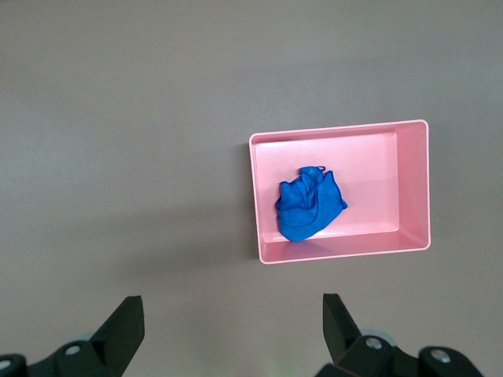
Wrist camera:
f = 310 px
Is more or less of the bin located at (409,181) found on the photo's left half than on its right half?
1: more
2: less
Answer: 2
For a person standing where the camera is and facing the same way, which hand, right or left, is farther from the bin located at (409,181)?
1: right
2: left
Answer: 2
